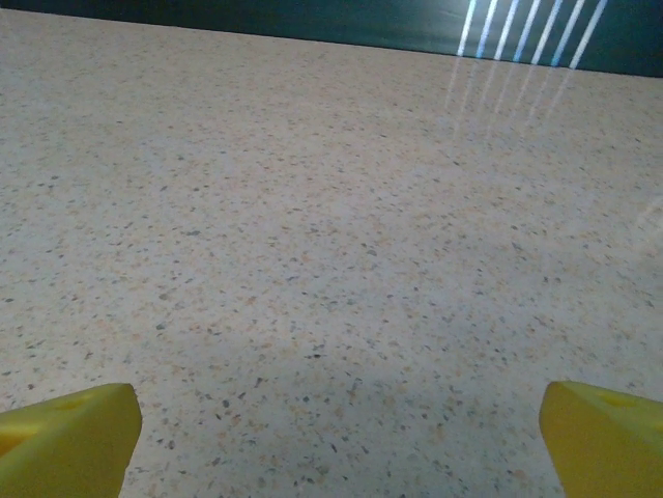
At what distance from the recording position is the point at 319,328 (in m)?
0.193

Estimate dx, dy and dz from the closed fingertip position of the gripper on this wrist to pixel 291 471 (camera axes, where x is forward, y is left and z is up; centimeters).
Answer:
(5.8, 1.7, -4.7)

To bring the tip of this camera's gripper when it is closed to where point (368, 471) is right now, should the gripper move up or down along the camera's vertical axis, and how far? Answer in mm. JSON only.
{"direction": "down", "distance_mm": 48}

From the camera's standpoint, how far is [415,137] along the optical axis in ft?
0.998

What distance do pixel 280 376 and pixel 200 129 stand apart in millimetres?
205

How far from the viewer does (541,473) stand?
154 mm

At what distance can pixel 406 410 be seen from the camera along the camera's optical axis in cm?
16.8

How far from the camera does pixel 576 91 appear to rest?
36.4 cm

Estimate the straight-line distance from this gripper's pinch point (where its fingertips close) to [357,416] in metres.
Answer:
0.080

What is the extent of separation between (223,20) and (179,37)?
0.048m

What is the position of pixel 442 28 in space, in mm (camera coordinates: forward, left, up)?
(390, -106, 217)

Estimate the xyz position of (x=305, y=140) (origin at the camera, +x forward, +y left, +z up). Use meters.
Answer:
(0.295, 0.020, 0.082)

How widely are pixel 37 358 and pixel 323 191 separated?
0.172 meters

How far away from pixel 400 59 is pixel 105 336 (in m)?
0.351

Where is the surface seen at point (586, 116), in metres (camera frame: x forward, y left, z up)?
(0.336, -0.212, 0.114)

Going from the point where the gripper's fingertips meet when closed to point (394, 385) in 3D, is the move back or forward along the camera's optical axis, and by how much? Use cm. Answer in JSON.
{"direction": "forward", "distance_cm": 8.2}

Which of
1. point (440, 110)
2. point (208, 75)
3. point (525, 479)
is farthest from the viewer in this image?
point (208, 75)

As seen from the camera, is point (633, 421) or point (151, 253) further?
point (151, 253)

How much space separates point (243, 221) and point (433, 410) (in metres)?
0.144

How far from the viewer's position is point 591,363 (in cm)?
18.6

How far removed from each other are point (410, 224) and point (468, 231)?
1.35 inches

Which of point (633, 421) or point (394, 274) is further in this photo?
point (394, 274)

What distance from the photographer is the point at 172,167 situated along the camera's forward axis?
0.882 feet

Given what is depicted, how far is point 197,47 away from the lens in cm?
39.5

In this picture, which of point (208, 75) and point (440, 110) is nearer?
point (440, 110)

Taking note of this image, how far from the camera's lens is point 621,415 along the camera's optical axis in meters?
0.072

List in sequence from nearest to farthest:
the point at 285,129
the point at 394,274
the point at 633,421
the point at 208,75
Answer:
the point at 633,421, the point at 394,274, the point at 285,129, the point at 208,75
